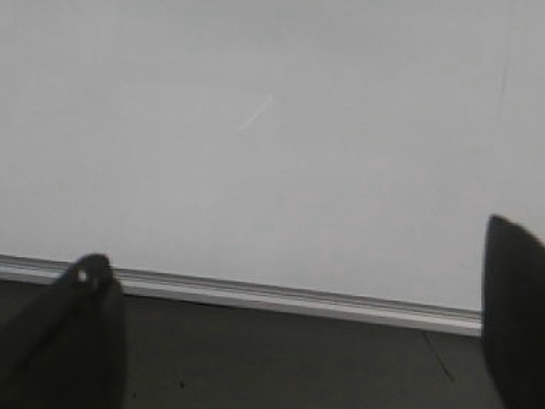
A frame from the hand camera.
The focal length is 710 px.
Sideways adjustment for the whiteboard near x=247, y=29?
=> Left 2.6 centimeters
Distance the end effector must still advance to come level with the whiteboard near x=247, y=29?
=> Around 22.4 centimeters
